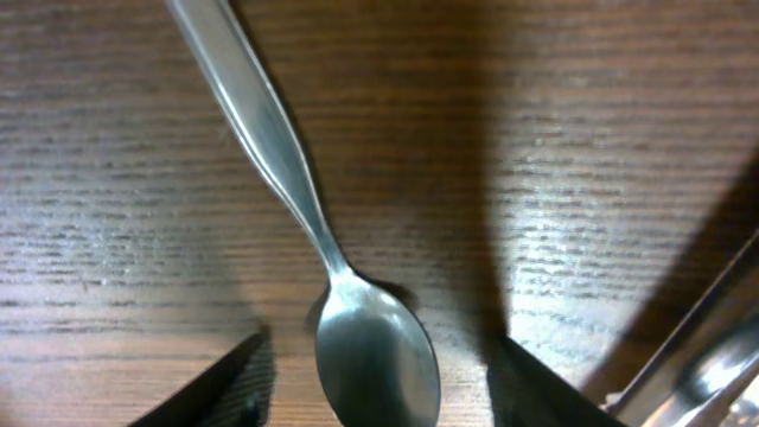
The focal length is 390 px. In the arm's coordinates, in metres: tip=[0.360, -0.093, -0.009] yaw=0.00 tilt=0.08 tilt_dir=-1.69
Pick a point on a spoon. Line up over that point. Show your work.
Spoon: pixel (375, 354)
Going straight down, the gripper lands at: (375, 353)
Error right in the image ~ 0.000 m
Error up in the image ~ 0.003 m
Image right, in the arm's axes = (cos(yaw), sin(yaw)) = (cos(0.00), sin(0.00)) = (1.000, 0.000)
Image up, in the arm's axes = (-sin(yaw), cos(yaw)) = (0.000, 1.000)
Move = error right * image right + error up * image up = 0.000 * (1.000, 0.000) + 0.003 * (0.000, 1.000) = (0.000, 0.003) m
Target = tip + move = (0.360, -0.093) + (0.000, 0.003) = (0.360, -0.090) m
Distance to move = sqrt(0.000**2 + 0.003**2) = 0.003 m
Lined up already (within 0.02 m)? 0.003 < 0.02, so yes
